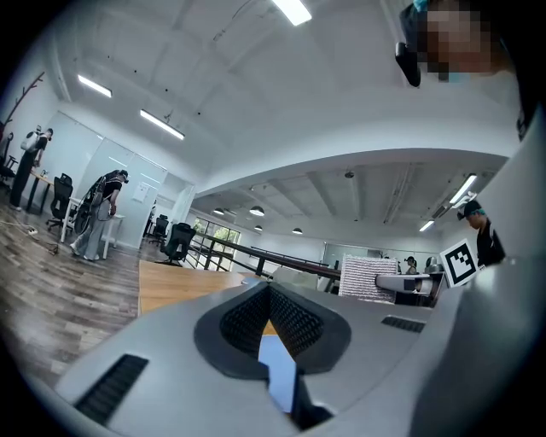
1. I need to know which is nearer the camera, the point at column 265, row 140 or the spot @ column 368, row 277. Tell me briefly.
It's the spot @ column 368, row 277.
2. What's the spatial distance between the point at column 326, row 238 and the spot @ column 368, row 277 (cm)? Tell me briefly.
It comes to 587 cm.
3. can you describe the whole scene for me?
it's a fisheye view of a bright, white-walled indoor workspace with a wood-look floor and strip lights on the ceiling. a grey gripper with dark textured fingers fills the bottom of the view, near a wooden surface. several people are around the room, along with black office chairs, desks and a dark railing.
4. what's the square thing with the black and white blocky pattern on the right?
a printed fiducial marker
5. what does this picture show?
a wide fisheye view from a gripper in an office-like room with people, desks and office chairs in the background.
